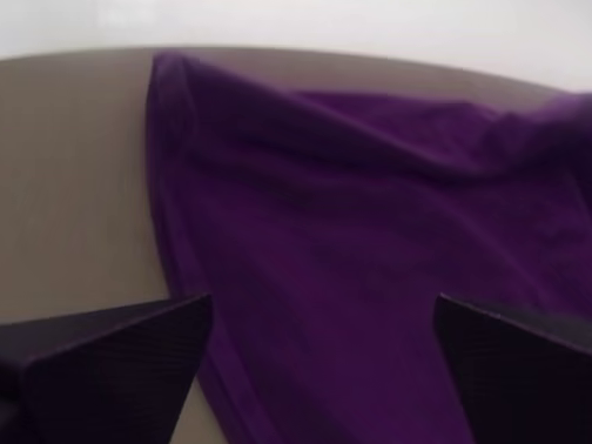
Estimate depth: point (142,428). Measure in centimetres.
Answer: 7.3 cm
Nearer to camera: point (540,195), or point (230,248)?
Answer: point (230,248)
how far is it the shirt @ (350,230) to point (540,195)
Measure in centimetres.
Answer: 21.4 cm
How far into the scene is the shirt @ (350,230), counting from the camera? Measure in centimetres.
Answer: 26.4 cm
